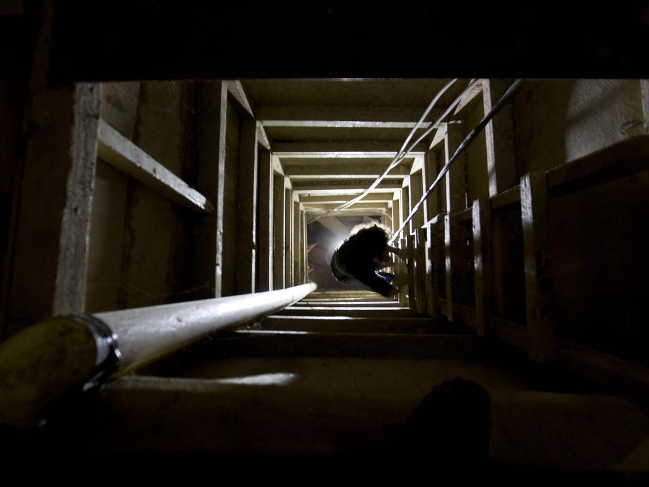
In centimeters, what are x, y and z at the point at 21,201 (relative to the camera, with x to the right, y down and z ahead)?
(-127, -18, 123)

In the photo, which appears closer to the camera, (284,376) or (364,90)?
(284,376)

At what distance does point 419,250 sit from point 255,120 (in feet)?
9.52

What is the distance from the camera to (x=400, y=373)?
1859 millimetres

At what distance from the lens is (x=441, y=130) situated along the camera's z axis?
4.43 m

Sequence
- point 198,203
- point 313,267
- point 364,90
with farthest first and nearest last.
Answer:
1. point 313,267
2. point 364,90
3. point 198,203

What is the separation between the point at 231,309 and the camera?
79.7 inches

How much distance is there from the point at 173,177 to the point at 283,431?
1.85 meters

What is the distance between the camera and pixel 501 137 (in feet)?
9.45

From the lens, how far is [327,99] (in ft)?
13.5

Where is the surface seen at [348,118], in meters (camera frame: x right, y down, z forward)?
(0.35, -1.80, 4.20)

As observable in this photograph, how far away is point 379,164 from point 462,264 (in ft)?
12.6

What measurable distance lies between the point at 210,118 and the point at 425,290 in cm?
295

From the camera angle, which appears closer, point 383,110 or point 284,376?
point 284,376

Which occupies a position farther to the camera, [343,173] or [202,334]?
[343,173]

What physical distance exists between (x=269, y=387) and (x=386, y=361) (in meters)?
1.11

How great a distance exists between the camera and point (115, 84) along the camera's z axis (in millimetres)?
1818

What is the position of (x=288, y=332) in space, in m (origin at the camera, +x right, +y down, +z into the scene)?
(-0.28, 0.71, 2.31)

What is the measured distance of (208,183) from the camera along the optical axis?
2.87 meters

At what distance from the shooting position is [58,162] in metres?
1.25

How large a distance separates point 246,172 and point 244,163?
0.14 metres

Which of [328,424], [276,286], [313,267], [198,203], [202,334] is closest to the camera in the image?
[328,424]

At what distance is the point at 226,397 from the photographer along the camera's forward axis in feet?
3.92
